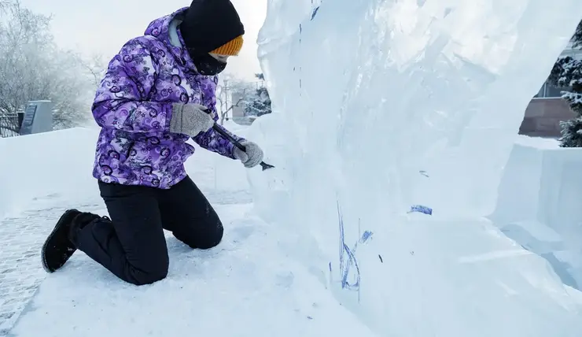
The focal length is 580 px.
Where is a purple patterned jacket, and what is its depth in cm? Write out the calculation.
Location: (150, 109)
Edges: (138, 183), (169, 15)
Apparent size = √((169 − 138)² + (183 − 15)²) = 171 px
Real size ≈ 65.0 cm
Distance = focal length × real size / apparent size = 580 × 65.0 / 171 = 220.5 cm
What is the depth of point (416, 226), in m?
1.80
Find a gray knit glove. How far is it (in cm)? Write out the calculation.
Location: (190, 119)
Edges: (170, 119), (213, 120)
Apparent size = √((213 − 170)² + (120 − 119)²) = 43 px
Real size ≈ 16.0 cm
Distance = focal length × real size / apparent size = 580 × 16.0 / 43 = 215.8 cm
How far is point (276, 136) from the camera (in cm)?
277.2
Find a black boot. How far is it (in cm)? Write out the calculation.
Location: (64, 238)
Edges: (45, 269), (81, 212)
Apparent size = √((81 − 45)² + (269 − 212)²) = 67 px
Real size ≈ 27.5 cm
Distance = focal length × real size / apparent size = 580 × 27.5 / 67 = 238.1 cm
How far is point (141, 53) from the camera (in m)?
2.15
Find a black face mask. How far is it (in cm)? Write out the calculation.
Location: (208, 64)
Edges: (192, 59), (223, 69)
Apparent size = √((223 − 192)² + (69 − 59)²) = 33 px
Real size ≈ 12.8 cm
Distance = focal length × real size / apparent size = 580 × 12.8 / 33 = 225.0 cm
